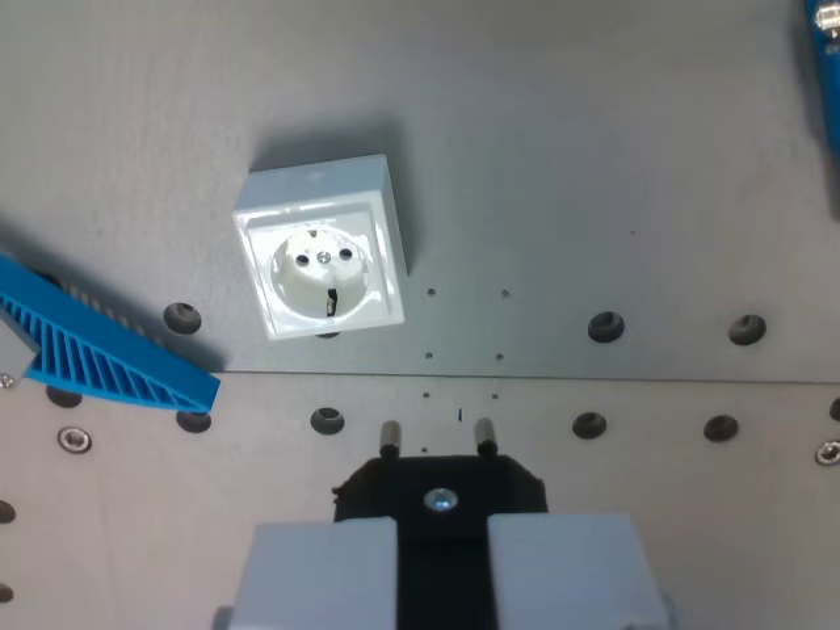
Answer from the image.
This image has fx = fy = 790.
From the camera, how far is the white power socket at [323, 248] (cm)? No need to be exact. 34
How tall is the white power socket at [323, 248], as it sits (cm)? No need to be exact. 5
